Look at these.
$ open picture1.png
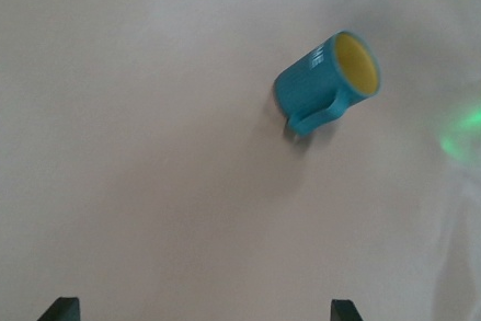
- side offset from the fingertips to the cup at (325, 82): right 10.8 cm
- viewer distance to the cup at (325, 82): 45.1 cm
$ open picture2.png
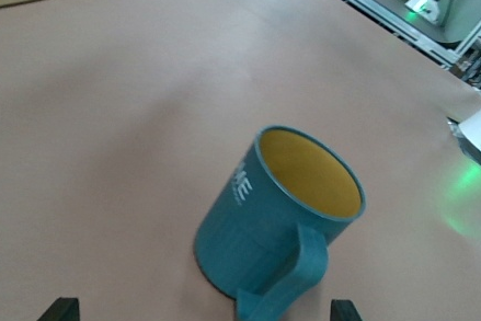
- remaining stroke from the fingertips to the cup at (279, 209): 7.3 cm
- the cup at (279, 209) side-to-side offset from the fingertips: right 3.6 cm
